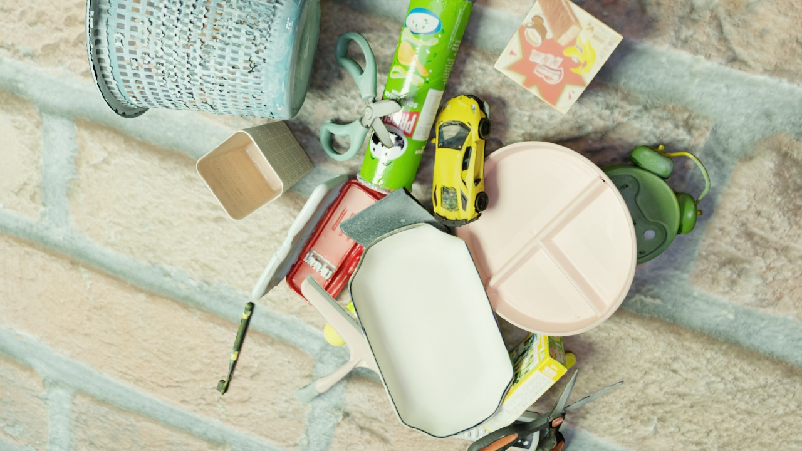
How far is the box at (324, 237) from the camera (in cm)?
75.4
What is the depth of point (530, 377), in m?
0.732
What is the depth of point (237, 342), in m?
0.898
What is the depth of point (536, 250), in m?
0.654
